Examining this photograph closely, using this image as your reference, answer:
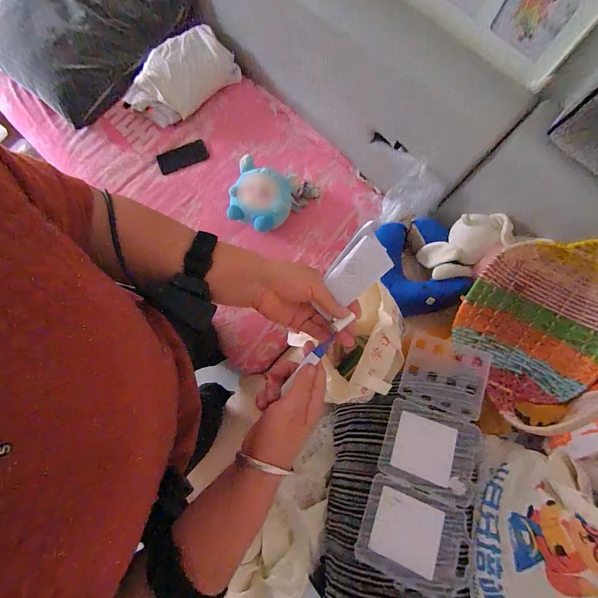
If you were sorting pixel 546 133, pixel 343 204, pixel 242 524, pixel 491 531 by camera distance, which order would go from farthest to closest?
pixel 343 204 > pixel 546 133 > pixel 491 531 > pixel 242 524

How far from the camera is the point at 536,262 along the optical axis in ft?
2.336

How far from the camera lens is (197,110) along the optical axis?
962mm

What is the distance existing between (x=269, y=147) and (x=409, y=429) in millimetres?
876

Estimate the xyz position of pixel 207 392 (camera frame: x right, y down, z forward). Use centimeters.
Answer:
(-26.0, 26.4, 84.6)

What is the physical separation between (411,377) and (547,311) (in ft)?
1.267

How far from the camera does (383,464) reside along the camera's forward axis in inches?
24.41

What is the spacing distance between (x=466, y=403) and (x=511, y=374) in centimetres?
20.1

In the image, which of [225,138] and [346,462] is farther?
[225,138]

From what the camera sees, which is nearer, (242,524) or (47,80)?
(242,524)

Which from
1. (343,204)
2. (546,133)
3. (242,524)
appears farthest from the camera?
(343,204)

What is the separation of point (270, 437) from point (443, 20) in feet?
3.219

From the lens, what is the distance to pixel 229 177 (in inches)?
36.94

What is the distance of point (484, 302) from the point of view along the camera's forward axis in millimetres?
733

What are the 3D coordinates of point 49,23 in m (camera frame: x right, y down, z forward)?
(-0.734, -0.810, 0.878)

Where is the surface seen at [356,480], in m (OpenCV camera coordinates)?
(0.122, 0.384, 0.631)

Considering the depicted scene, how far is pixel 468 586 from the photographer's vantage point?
1.704ft

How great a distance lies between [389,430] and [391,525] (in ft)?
0.561

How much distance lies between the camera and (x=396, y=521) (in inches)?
22.95

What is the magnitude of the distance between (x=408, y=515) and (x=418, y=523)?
0.021 metres

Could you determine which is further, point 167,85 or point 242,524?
point 167,85

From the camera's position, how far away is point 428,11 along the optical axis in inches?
28.42

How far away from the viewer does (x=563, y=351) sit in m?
0.699
